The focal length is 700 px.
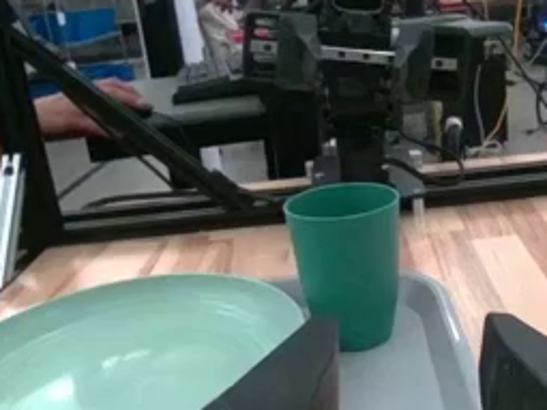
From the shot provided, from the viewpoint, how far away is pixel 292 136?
1169 mm

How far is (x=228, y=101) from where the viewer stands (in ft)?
3.98

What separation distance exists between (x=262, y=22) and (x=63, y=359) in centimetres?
30.4

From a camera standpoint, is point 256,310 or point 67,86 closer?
point 256,310

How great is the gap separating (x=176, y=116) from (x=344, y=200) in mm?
713

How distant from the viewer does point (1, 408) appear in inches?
18.23

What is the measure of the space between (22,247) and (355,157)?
37.8 centimetres

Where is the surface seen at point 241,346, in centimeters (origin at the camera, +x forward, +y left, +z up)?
(49.8, 2.2, -10.2)

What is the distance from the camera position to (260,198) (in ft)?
2.60

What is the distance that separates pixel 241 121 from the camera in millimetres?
1187

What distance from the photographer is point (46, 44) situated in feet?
2.47

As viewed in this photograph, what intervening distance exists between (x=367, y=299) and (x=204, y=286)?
151 millimetres

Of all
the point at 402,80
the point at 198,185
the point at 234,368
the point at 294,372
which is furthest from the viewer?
the point at 198,185

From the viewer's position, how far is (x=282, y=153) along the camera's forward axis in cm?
118.4

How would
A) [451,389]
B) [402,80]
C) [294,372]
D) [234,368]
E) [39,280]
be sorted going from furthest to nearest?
[39,280]
[402,80]
[234,368]
[451,389]
[294,372]

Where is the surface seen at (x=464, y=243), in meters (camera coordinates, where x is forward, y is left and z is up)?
(0.644, -0.182, -0.037)

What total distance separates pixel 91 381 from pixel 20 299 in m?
0.21

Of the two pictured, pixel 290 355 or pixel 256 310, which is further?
pixel 256 310

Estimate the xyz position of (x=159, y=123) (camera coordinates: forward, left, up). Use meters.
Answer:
(1.146, 0.178, 0.130)

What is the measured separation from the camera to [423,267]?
1.997 ft

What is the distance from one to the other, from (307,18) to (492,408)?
499 millimetres

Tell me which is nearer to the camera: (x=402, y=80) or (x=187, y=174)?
(x=402, y=80)

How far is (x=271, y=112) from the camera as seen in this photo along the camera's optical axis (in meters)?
1.17
